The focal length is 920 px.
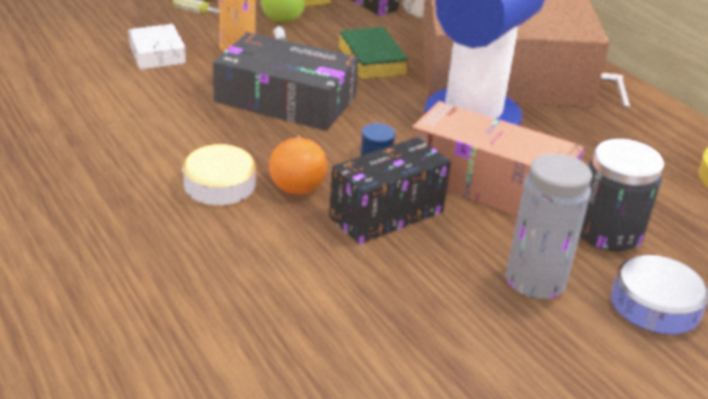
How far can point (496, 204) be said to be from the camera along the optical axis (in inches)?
43.08

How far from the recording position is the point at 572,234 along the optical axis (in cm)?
92.5

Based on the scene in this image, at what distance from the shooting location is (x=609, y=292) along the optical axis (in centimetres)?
99.1

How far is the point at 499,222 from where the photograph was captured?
1077 millimetres

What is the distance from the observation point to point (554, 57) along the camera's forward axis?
4.132ft

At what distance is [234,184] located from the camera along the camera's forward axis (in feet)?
3.439

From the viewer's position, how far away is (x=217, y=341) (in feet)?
2.913

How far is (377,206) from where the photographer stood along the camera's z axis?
1007mm

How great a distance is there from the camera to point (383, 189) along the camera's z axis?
3.276 ft
